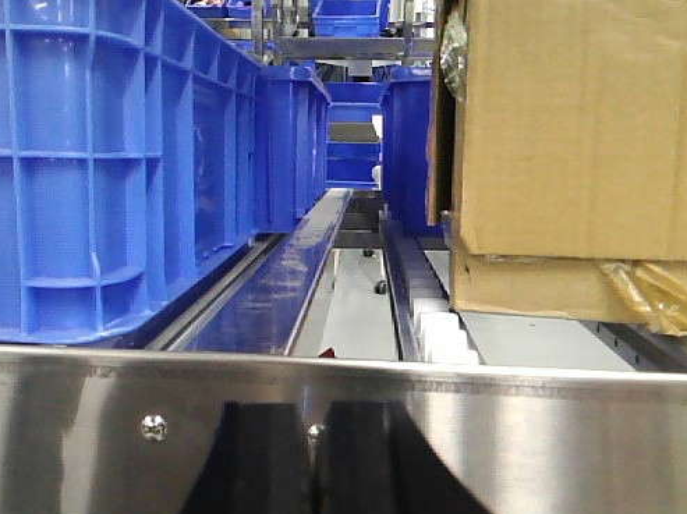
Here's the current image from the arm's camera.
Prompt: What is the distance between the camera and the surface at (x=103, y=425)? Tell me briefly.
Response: Depth: 219 mm.

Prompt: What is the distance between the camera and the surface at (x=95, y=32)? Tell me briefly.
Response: Depth: 273 mm.

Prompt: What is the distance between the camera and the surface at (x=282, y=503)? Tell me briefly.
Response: Depth: 85 mm.

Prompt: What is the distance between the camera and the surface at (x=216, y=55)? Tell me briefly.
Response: Depth: 466 mm.

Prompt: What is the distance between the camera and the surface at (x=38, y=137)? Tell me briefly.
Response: Depth: 281 mm.

